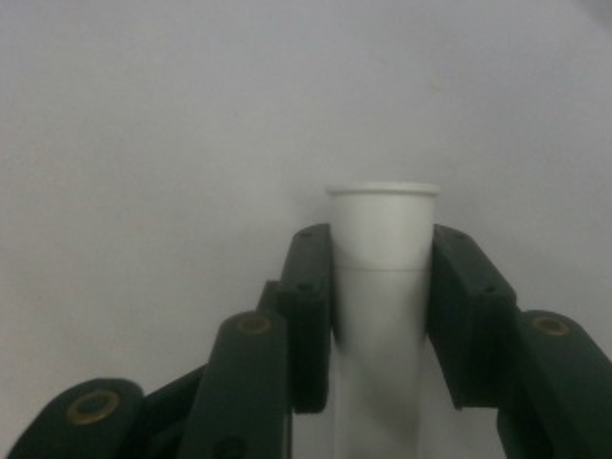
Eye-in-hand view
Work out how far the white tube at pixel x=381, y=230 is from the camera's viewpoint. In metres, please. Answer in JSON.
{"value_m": 0.073}

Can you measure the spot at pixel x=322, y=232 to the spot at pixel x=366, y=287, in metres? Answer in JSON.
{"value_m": 0.021}

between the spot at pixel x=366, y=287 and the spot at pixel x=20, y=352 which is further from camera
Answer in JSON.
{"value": "spot at pixel x=20, y=352"}

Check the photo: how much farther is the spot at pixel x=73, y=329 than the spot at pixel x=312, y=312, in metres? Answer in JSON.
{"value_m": 0.061}

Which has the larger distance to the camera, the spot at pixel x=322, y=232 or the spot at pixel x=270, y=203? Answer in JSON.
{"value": "spot at pixel x=270, y=203"}

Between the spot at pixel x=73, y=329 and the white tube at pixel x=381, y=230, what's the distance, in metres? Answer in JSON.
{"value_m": 0.104}

